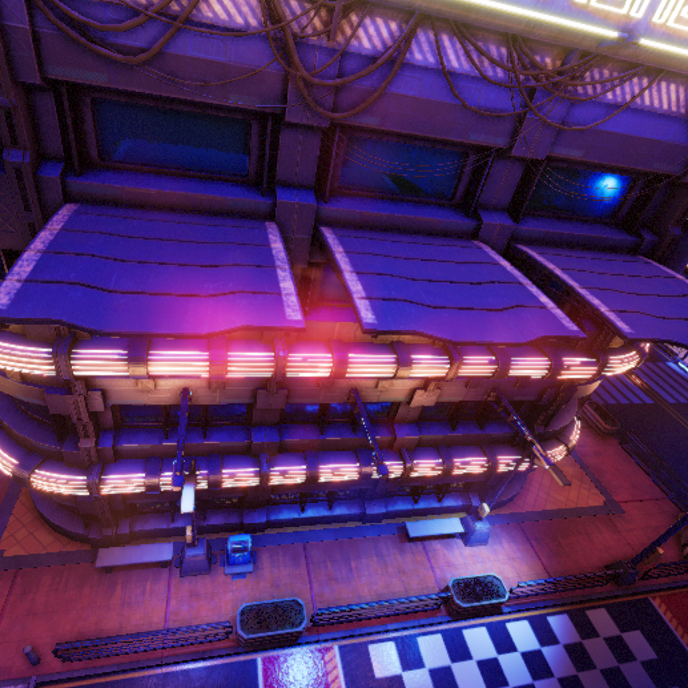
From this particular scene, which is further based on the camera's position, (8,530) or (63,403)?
(8,530)

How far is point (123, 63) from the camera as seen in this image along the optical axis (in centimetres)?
720

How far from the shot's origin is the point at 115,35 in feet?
22.9

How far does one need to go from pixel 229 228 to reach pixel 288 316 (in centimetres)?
313

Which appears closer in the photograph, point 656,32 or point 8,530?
point 656,32

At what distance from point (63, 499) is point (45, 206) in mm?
10054

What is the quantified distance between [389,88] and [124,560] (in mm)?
15964

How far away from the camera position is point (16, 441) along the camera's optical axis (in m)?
12.3

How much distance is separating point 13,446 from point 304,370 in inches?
369

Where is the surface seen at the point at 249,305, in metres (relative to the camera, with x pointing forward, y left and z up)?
(6.28, 1.42, 0.57)

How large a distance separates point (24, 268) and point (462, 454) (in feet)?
47.2

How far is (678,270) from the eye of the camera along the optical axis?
536 inches

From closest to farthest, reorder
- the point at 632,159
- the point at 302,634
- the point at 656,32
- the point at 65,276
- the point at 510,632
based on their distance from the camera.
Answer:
the point at 65,276, the point at 656,32, the point at 632,159, the point at 302,634, the point at 510,632

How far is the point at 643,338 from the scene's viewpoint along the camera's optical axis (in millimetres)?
8037

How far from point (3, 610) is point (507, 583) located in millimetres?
17989

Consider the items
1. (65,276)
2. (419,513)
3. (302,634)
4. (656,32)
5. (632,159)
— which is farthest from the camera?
(419,513)

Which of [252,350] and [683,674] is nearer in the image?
[252,350]

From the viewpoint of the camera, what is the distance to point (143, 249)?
22.7ft

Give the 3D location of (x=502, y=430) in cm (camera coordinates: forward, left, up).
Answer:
(1641, -594, -330)

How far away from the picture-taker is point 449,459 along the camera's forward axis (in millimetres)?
15434

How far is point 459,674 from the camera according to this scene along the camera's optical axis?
14318 mm

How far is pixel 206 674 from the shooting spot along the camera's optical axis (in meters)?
12.7

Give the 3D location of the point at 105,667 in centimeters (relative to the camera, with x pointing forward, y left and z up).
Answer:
(1212, 721, -978)
